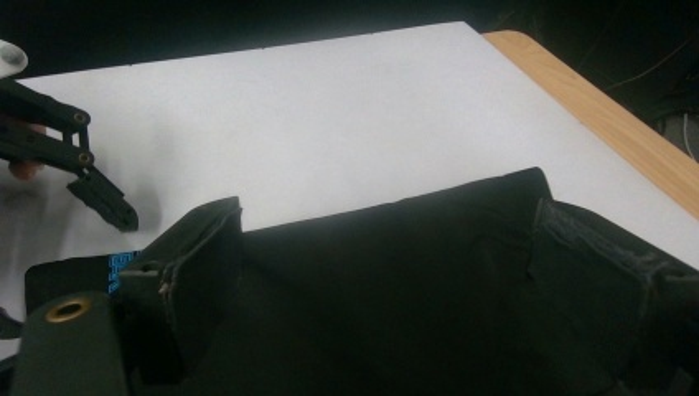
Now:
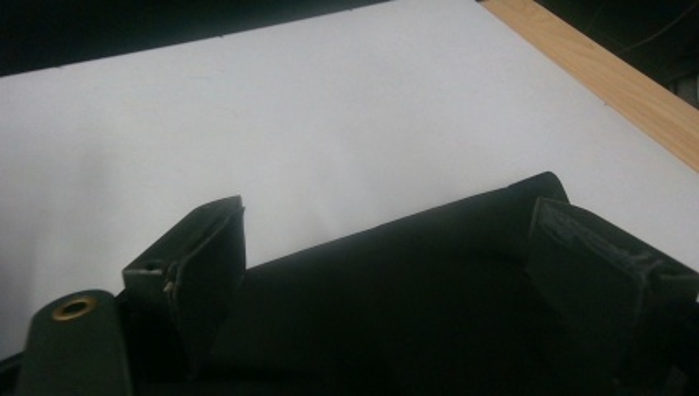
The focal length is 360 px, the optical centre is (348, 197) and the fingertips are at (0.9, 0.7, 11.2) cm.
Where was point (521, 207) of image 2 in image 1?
[513, 195]
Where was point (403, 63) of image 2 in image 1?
[414, 79]
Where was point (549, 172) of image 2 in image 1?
[537, 167]
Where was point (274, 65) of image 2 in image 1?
[308, 74]
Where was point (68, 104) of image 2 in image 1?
[139, 95]
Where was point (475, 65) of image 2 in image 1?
[474, 84]
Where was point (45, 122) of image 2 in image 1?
[121, 108]
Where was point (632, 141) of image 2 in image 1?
[599, 153]
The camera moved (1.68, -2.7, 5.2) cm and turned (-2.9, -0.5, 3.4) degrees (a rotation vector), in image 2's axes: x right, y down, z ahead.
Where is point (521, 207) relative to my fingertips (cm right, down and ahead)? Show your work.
Match in image 1: (513, 195)
Lens distortion: small
With the camera's turn undone = (513, 195) rotated by (2.9, 0.5, -3.4) degrees = (516, 167)
Parallax in y = 167 - 207 = -40 px
Pixels from centre = 167 - 197 = -30 px
Depth = (focal length * move down - pixels from centre * move ahead) / parallax = (360 * (-2.7) - (-30) * 5.2) / (-40) = (-972 - (-156)) / (-40) = -816 / (-40) = 20.4 cm
Right of the camera = (x - centre x) * depth / focal length = (521 - 348) * 20.4 / 360 = 9.8 cm
Down from the camera = (y - centre y) * depth / focal length = (207 - 197) * 20.4 / 360 = 0.6 cm
Offset = (right, down, depth) - fingertips = (9.8, 0.6, 20.4) - (0.9, 0.7, 11.2) = (8.9, -0.1, 9.2) cm
Between the fingers? no
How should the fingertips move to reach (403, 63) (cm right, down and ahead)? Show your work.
Match in image 1: (414, 79)
Lens distortion: small
With the camera's turn undone = (414, 79) rotated by (2.9, 0.5, -3.4) degrees = (411, 54)
Parallax in y = 54 - 63 = -9 px, too small to triangulate
Estimated depth ~ 29.2 cm
Right of the camera = (x - centre x) * depth / focal length = (403 - 348) * 29.2 / 360 = 4.5 cm
Down from the camera = (y - centre y) * depth / focal length = (63 - 197) * 29.2 / 360 = -10.9 cm
Offset = (right, down, depth) - fingertips = (4.5, -10.9, 29.2) - (0.9, 0.7, 11.2) = (3.6, -11.6, 18.0) cm
Between the fingers? no
